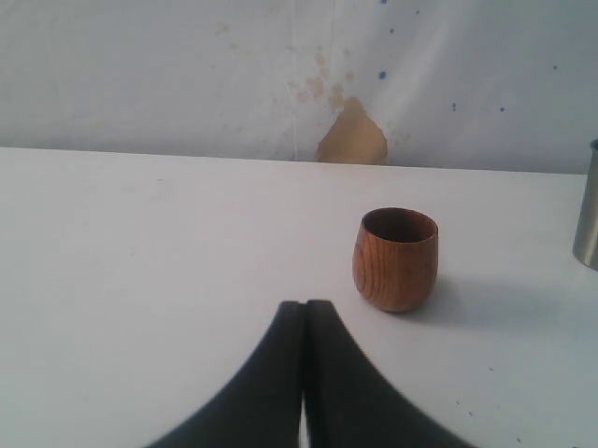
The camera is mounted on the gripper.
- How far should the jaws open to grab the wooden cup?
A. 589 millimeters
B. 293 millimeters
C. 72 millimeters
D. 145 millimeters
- C
